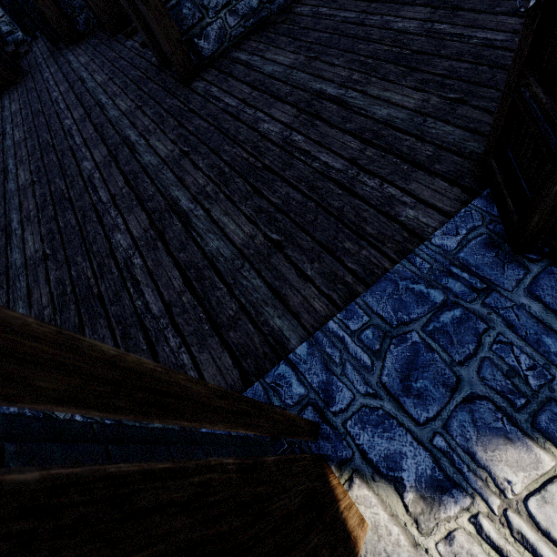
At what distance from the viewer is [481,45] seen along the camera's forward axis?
9.02 ft

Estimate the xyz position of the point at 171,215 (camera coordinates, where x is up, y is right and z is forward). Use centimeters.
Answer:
(65, -110, 300)

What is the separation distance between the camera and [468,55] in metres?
2.74

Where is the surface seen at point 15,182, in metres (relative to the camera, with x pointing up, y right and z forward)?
(1.55, -4.26, 4.75)

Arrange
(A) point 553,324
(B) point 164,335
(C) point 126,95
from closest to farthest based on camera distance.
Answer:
(A) point 553,324, (B) point 164,335, (C) point 126,95

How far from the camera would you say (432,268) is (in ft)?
6.03

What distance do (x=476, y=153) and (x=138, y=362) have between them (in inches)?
104

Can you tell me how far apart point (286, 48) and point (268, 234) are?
3.22 metres

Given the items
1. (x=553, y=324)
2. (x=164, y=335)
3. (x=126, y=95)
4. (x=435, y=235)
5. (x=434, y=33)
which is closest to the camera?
(x=553, y=324)

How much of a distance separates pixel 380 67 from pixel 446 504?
373 centimetres

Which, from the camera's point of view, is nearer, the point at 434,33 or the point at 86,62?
the point at 434,33

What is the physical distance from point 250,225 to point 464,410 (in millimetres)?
1974

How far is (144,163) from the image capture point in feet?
12.2

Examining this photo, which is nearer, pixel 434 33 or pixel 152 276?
pixel 152 276

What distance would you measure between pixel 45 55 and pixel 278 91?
32.1 feet

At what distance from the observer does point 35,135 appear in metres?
5.58

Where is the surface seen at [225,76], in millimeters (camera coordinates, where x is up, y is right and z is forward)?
(2884, -764, 4184)

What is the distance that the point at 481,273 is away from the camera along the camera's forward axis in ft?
5.68

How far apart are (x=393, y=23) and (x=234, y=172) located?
2.69m

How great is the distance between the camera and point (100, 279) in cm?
285

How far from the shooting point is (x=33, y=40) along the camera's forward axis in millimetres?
10875

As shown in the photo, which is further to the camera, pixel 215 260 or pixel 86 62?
pixel 86 62

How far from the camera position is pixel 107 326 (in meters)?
2.52
